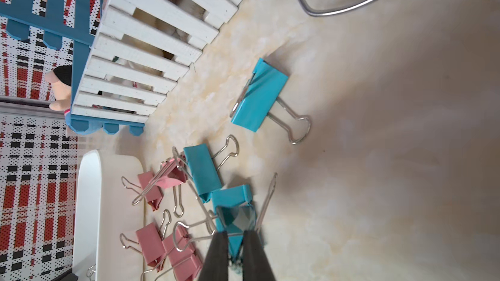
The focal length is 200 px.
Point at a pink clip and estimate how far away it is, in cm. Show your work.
Pixel: (148, 235)
Opposite edges: (144, 227), (158, 263)
Apparent size = sqrt((158 - 144)^2 + (263 - 227)^2) = 39 px
Actual size: about 4.9 cm
Depth = focal length * actual size / apparent size = 200 * 4.9 / 39 = 25.1 cm
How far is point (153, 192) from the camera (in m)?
0.282
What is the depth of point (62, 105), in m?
0.465
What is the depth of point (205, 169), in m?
0.200
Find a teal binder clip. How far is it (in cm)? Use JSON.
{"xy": [262, 89], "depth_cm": 15.6}
